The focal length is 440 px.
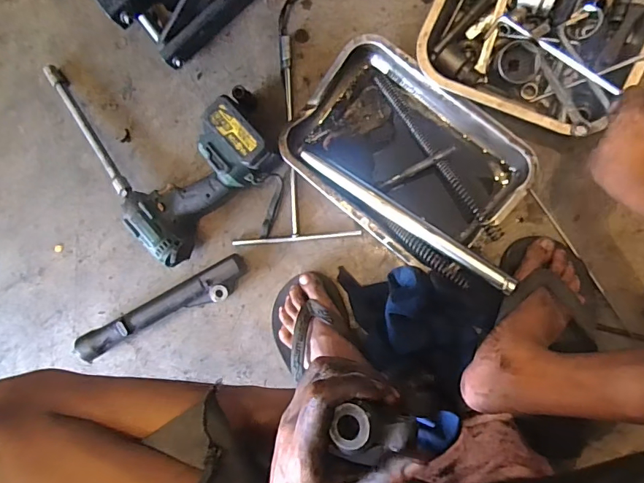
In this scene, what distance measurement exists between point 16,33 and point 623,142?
907 millimetres

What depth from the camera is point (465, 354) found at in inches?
23.44

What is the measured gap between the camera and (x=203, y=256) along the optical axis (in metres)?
0.710

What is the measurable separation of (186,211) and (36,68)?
0.391m

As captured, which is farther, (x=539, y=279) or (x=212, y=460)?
(x=539, y=279)

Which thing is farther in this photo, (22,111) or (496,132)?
(22,111)

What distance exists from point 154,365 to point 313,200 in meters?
0.378

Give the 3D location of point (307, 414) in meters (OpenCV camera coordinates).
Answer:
(-0.009, 0.107, 0.274)

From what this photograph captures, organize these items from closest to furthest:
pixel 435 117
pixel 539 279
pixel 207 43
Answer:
pixel 539 279
pixel 435 117
pixel 207 43

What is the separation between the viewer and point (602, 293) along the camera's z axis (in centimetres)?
58.9

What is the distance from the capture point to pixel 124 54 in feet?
2.372

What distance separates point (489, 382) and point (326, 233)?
0.981ft

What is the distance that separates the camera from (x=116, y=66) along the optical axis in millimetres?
722

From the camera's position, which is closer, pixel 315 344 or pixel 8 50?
pixel 315 344

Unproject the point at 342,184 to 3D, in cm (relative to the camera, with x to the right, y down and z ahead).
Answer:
(2.8, -7.9, 61.6)

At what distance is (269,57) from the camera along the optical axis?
2.262 feet

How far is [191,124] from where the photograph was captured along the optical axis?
0.707 metres

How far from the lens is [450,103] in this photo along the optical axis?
0.591m

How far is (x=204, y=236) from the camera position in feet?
2.309

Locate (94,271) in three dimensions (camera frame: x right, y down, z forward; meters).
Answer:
(-0.382, 0.050, 0.741)

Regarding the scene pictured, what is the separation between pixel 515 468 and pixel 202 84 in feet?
2.232

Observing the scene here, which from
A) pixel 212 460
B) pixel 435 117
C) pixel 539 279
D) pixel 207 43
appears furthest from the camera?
pixel 207 43

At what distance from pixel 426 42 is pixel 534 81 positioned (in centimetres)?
15.9
